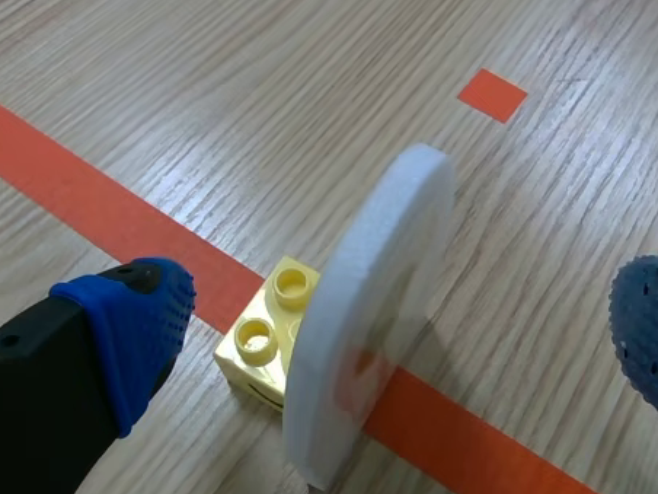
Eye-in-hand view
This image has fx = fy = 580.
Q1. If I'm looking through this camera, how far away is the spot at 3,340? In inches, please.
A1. It's roughly 3.1in from the lens.

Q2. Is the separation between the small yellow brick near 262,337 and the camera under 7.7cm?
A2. no

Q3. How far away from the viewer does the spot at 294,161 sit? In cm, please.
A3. 18.5cm from the camera.

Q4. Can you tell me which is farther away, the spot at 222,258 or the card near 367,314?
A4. The spot at 222,258 is further.

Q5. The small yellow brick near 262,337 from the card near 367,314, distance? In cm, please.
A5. Estimated: 5.1cm.

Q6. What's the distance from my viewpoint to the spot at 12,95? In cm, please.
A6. Maybe 19.9cm.

